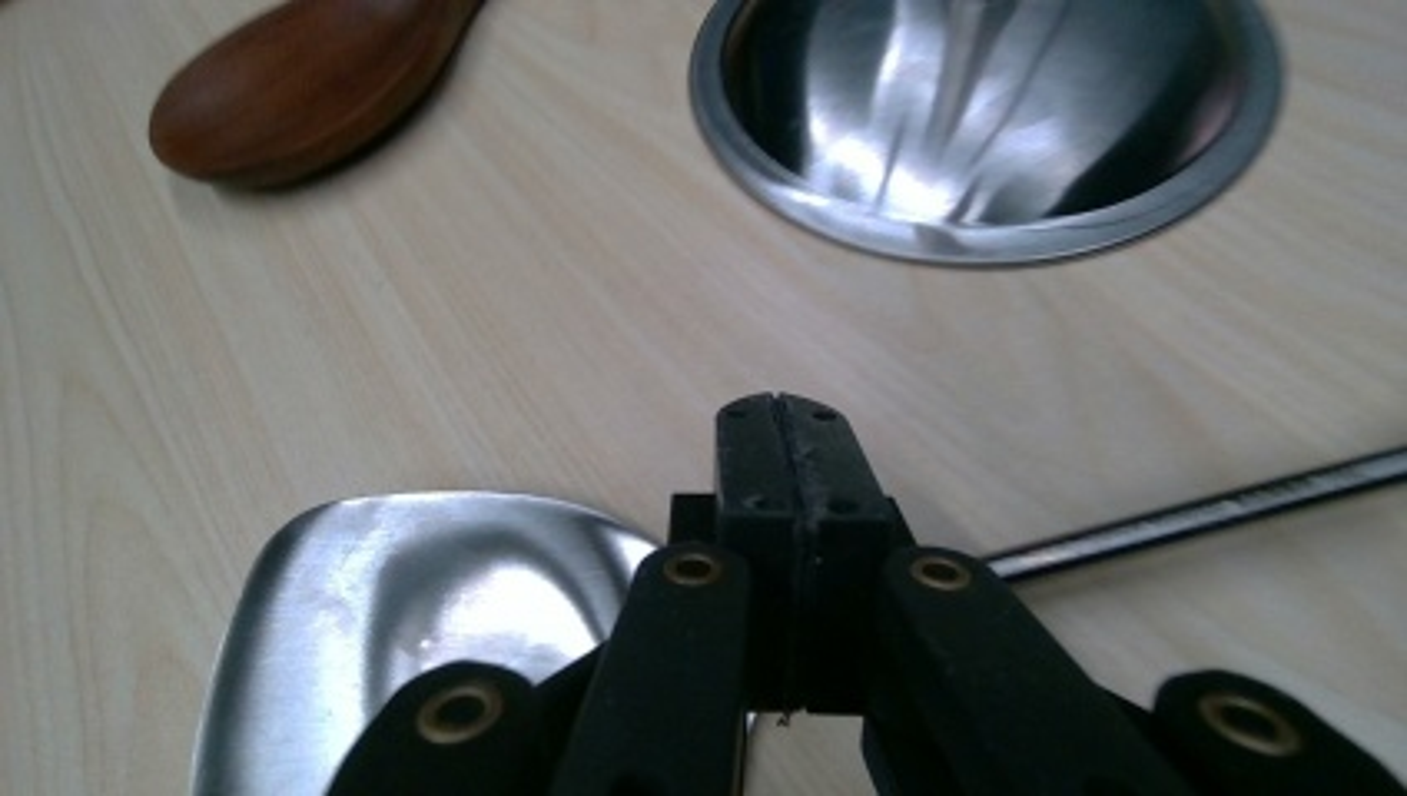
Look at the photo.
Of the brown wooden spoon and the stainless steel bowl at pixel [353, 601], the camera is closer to the stainless steel bowl.
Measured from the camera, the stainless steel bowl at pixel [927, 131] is 7 inches away.
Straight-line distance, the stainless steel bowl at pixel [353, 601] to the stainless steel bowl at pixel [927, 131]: 7 inches.
